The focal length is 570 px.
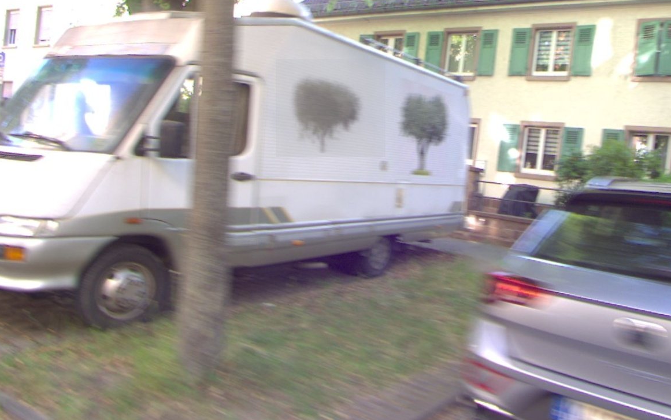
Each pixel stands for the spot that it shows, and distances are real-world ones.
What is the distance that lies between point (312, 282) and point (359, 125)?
194 cm

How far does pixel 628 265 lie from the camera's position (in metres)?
2.25

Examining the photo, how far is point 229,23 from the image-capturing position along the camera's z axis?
3308 millimetres

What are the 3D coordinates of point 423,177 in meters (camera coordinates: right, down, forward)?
(1.26, -0.44, 8.04)

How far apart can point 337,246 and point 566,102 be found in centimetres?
1122

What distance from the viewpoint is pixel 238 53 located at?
338 centimetres

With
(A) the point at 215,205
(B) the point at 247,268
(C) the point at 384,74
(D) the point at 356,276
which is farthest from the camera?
(D) the point at 356,276

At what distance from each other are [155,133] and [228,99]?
159cm

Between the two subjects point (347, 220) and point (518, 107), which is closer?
point (347, 220)

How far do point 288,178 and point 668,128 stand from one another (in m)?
11.9

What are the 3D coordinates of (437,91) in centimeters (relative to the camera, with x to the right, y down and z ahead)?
(147, -164, 809)

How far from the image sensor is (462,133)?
8856 millimetres

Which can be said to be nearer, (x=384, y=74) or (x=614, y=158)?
(x=384, y=74)

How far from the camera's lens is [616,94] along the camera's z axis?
1431cm

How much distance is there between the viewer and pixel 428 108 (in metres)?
7.92

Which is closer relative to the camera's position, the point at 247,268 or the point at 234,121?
the point at 234,121

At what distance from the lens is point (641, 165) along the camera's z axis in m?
10.9

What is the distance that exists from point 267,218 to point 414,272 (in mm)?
2638

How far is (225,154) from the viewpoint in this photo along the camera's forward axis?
132 inches

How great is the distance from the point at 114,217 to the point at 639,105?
1369 cm

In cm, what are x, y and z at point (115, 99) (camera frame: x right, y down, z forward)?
(-237, -116, 664)

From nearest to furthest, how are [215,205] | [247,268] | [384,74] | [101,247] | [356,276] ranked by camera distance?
[215,205] → [101,247] → [247,268] → [384,74] → [356,276]

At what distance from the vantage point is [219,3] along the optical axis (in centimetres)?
329
